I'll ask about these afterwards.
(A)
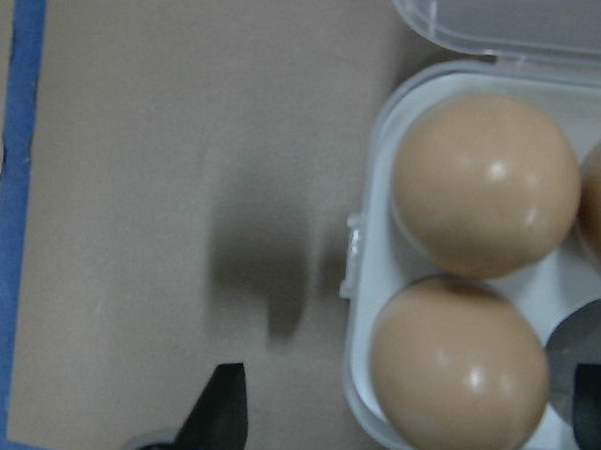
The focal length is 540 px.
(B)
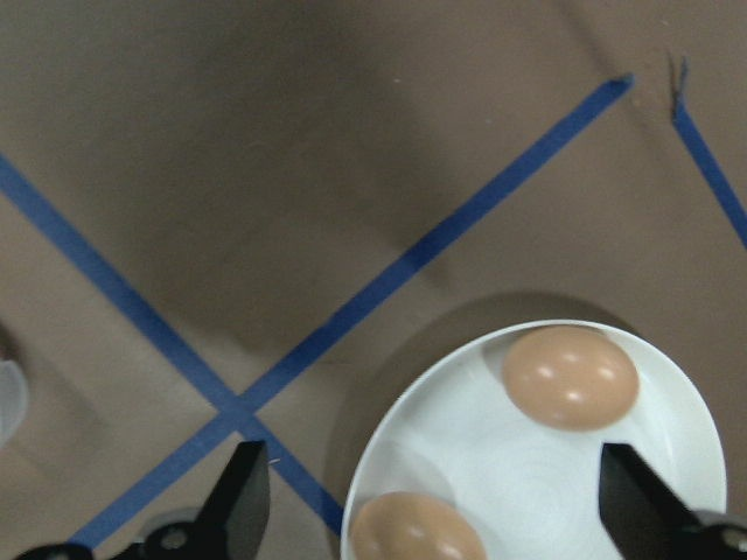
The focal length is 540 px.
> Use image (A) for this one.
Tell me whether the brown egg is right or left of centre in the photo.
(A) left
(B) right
(B)
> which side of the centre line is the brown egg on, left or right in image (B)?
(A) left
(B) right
(B)
